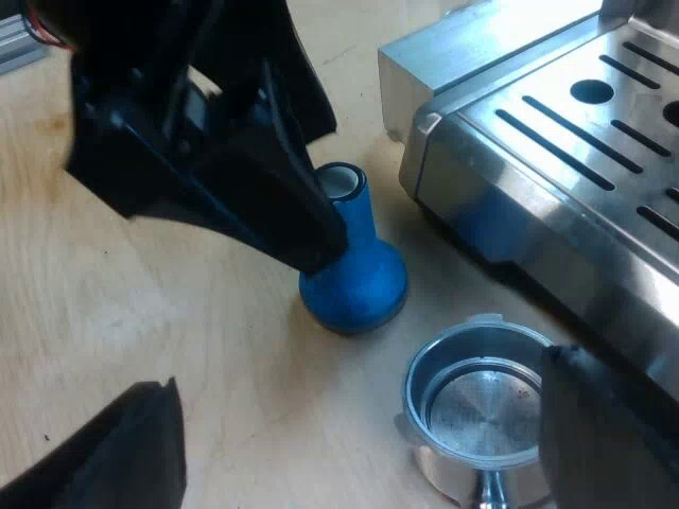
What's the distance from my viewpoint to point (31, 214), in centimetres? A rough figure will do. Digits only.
37
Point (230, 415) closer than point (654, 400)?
No
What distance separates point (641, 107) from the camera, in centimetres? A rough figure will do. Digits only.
28
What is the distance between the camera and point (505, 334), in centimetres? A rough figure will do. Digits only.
24
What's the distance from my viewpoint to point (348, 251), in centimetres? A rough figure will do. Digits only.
27
